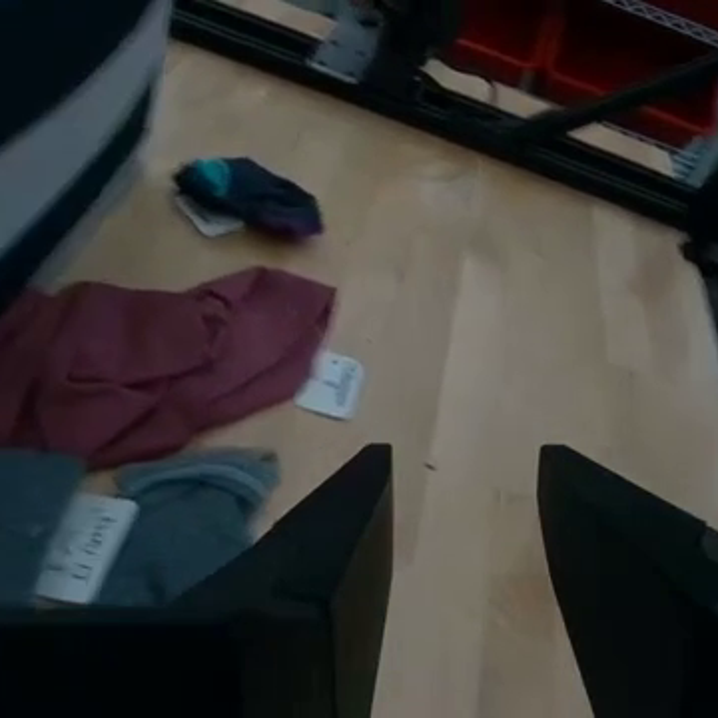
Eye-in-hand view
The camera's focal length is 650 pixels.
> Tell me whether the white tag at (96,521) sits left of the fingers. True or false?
True
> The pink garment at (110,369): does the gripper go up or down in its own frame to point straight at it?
down
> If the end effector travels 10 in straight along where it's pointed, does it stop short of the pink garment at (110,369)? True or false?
False
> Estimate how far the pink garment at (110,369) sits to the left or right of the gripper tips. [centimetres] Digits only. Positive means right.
-16.6
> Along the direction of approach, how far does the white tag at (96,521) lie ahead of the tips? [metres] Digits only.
0.161
